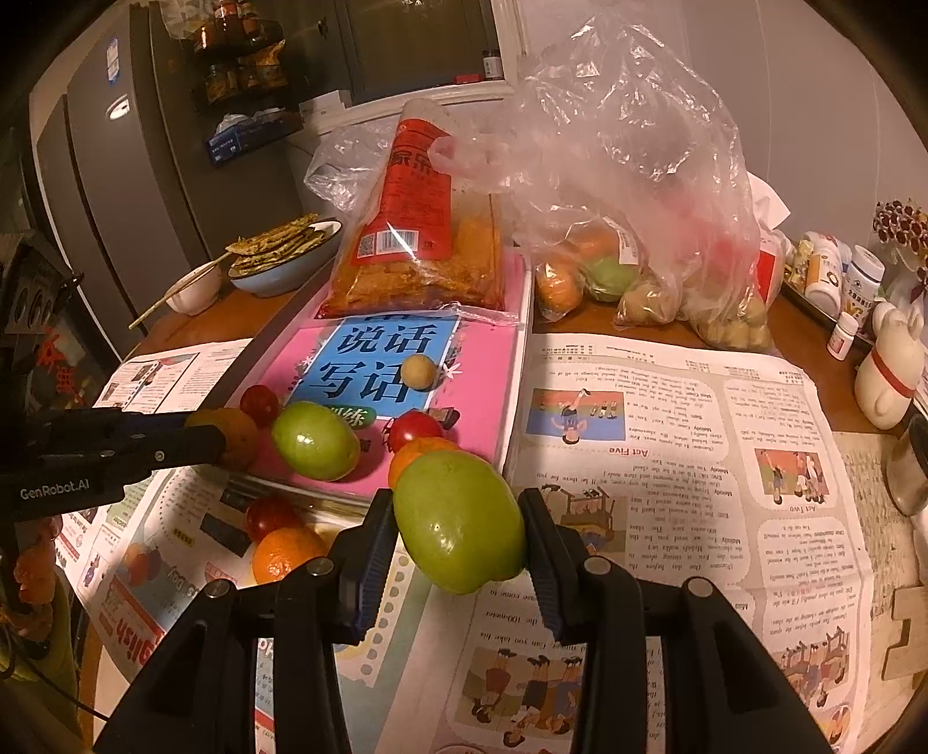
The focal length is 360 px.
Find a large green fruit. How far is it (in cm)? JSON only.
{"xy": [459, 519], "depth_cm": 9.2}
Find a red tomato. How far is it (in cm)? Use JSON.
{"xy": [270, 517], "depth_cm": 15.9}
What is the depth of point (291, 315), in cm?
31.2
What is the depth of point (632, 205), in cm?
20.6
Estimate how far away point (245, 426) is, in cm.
19.5
